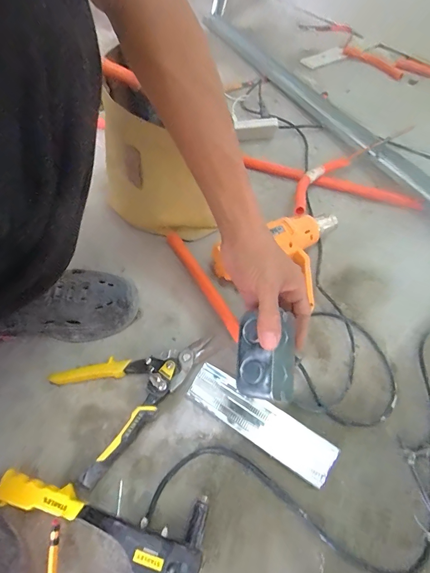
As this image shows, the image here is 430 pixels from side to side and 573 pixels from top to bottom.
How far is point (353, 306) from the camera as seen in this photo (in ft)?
1.807

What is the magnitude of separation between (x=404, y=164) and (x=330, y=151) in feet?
0.585

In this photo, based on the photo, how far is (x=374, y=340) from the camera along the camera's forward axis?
0.517 meters

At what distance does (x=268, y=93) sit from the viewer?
986 mm

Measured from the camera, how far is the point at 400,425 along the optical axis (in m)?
0.438

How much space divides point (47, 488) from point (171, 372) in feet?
0.629

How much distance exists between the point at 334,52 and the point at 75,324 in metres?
1.268

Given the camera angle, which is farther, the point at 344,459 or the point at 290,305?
the point at 344,459

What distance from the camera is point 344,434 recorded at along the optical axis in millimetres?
434

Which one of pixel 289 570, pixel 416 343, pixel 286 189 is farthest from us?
pixel 286 189

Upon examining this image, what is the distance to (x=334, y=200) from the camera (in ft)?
2.298

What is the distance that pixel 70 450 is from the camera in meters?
0.416

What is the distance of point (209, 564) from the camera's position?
0.362 metres

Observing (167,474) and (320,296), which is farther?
(320,296)

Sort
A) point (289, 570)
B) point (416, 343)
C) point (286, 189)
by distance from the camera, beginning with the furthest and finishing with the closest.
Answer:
point (286, 189) → point (416, 343) → point (289, 570)

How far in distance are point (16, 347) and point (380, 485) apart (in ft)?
1.783

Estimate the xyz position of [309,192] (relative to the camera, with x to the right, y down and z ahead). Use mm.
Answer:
(203, -202, 694)

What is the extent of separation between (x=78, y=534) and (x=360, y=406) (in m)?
0.389

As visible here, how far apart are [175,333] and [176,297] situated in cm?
6.9

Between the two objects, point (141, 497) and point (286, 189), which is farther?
point (286, 189)

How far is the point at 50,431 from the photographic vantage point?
1.419 feet

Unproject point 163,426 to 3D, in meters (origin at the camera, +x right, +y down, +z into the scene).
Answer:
(-0.070, 0.190, 0.438)

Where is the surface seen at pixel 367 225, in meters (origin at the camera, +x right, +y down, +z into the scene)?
(0.328, -0.132, 0.695)
